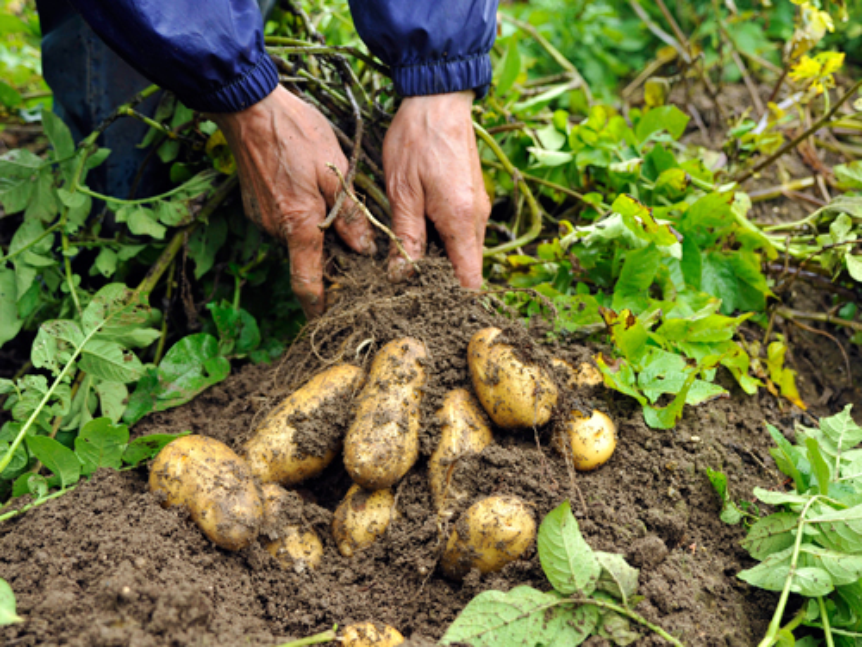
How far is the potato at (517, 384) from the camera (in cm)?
59.2
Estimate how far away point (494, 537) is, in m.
0.54
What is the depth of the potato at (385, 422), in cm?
59.0
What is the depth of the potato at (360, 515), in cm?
58.7
